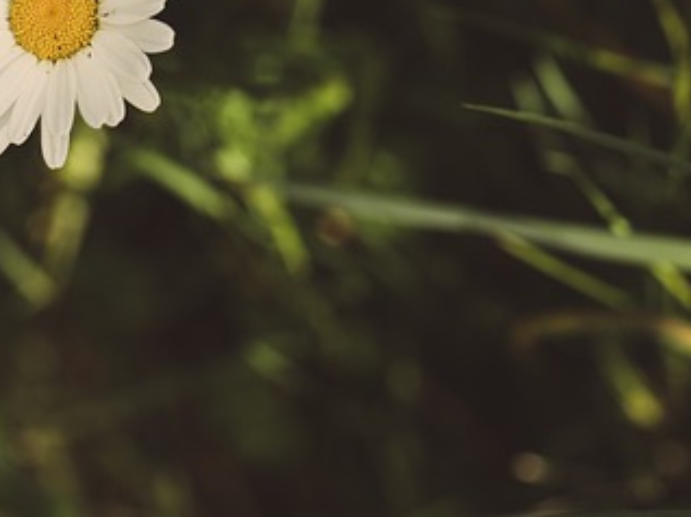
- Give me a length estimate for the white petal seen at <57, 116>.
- 1.5 cm.
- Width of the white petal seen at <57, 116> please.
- 0.5 cm.
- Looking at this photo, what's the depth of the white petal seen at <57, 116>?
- 27.1 cm.
